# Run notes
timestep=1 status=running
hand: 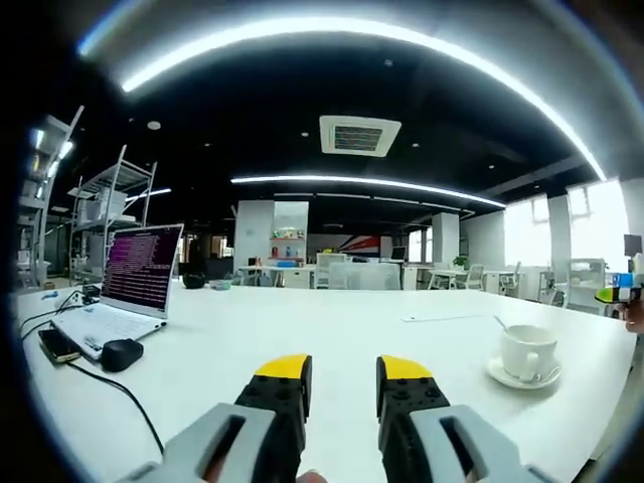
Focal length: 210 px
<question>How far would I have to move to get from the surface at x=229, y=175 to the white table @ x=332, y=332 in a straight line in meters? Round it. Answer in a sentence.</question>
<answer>They're about 4.2 m apart.</answer>
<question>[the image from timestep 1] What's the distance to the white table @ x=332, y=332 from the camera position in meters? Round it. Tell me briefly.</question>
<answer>Close to 0.5 m.</answer>
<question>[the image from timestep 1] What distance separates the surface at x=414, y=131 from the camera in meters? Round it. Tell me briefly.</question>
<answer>Around 2.3 m.</answer>
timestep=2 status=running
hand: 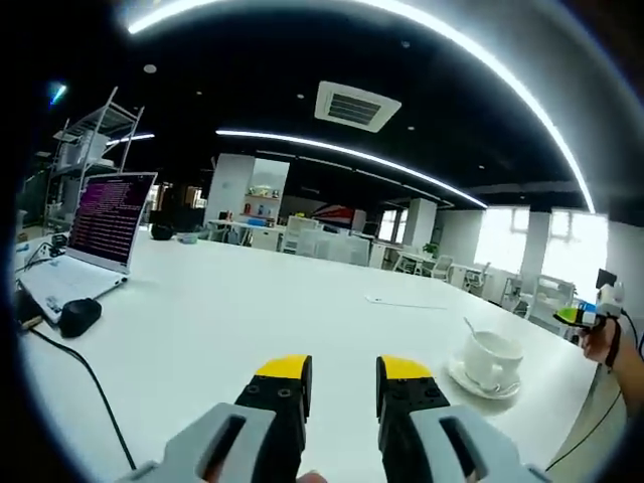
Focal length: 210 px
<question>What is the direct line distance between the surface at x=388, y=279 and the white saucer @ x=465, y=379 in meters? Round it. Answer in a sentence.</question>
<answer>That's roughly 0.7 m.</answer>
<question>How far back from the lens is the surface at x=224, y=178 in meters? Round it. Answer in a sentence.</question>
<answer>It's about 4.6 m away.</answer>
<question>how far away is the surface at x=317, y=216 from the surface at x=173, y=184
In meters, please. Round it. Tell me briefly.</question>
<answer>Straight line: 3.8 m.</answer>
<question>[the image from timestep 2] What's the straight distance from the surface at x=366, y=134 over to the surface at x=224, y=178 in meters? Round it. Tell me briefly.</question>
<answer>Looks like 3.7 m.</answer>
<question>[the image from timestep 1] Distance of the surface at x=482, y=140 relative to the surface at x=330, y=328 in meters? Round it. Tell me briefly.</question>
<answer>3.2 m</answer>
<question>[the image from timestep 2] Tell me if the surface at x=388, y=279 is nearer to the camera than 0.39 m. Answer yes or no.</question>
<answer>No</answer>
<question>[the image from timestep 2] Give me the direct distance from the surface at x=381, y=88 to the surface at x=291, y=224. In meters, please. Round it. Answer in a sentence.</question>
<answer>I get 2.2 m.</answer>
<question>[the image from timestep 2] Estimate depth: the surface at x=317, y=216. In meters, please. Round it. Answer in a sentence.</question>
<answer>The surface at x=317, y=216 sits about 5.3 m away.</answer>
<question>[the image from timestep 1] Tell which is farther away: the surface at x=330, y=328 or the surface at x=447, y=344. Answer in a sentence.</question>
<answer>It's the surface at x=330, y=328.</answer>
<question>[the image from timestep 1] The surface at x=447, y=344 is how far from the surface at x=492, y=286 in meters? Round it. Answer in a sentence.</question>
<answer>It comes to 4.2 m.</answer>
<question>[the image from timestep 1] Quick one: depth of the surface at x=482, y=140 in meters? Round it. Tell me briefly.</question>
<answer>Somewhere near 2.1 m.</answer>
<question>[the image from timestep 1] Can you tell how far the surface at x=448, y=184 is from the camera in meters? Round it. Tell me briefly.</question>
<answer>3.9 m or so.</answer>
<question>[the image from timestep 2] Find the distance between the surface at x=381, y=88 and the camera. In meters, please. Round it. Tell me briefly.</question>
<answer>1.8 m, roughly.</answer>
